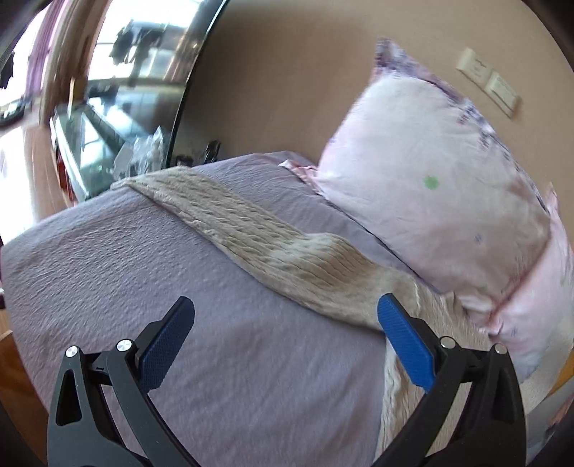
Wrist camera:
pixel of the lilac bed sheet: column 143, row 252
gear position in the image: Not in the image
less depth (the surface at column 314, row 46 vs the beige ribbed knit garment at column 287, row 248): beige ribbed knit garment at column 287, row 248
